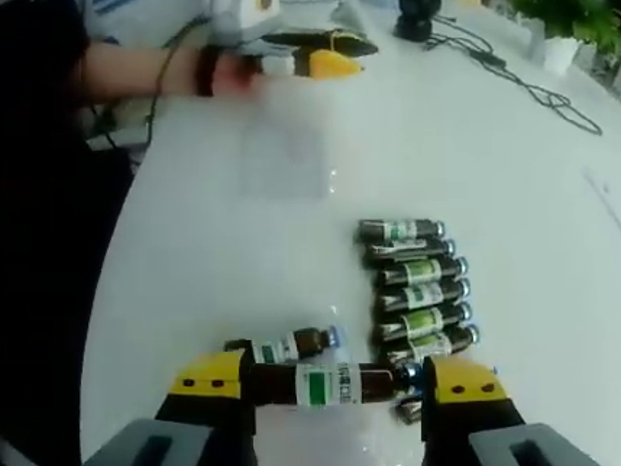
Relative to the camera, the bottle at (329, 384) sits at a depth of 107 millimetres.
Ranking point (439, 285) and point (152, 209) by depth, the farther comes out as point (152, 209).
Point (547, 242) has a depth from the camera of 236 millimetres.
Comparing point (423, 96) and point (508, 287), the smaller distance from the camera belongs to point (508, 287).
By my estimate, point (381, 151) is 305 millimetres from the camera.
Point (348, 291) appears at a camera distance of 212 millimetres.
